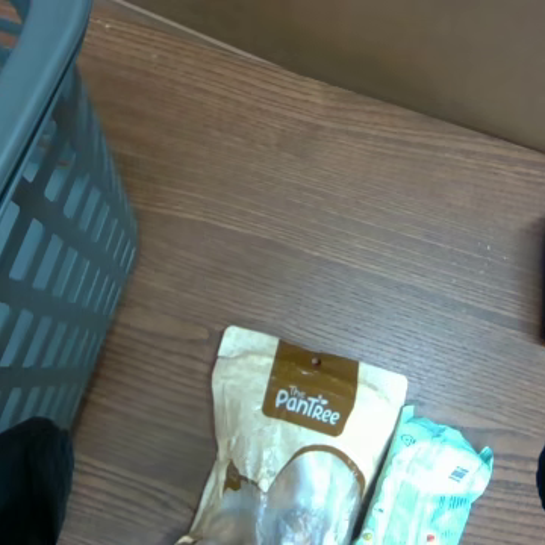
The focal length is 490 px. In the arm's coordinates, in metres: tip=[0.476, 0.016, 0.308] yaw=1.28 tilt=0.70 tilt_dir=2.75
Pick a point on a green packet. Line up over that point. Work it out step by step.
Green packet: at (436, 474)
Going straight down, the gripper lands at: (266, 409)
Offset right in the picture ~ 0.130 m
Offset up in the picture ~ -0.048 m
Picture right, in the arm's axes = (cos(yaw), sin(yaw)) = (cos(1.28), sin(1.28)) = (0.287, 0.958)
Picture up, in the arm's axes = (-sin(yaw), cos(yaw)) = (-0.958, 0.287)
Move = offset right * picture right + offset up * picture up = 0.130 * (0.287, 0.958) + (-0.048) * (-0.958, 0.287) = (0.083, 0.111) m
Target = tip + move = (0.476, 0.016) + (0.083, 0.111) = (0.559, 0.127) m
Length of the move = sqrt(0.083**2 + 0.111**2) = 0.139 m
Lined up before moving (within 0.02 m)? 0.139 >= 0.02, so no
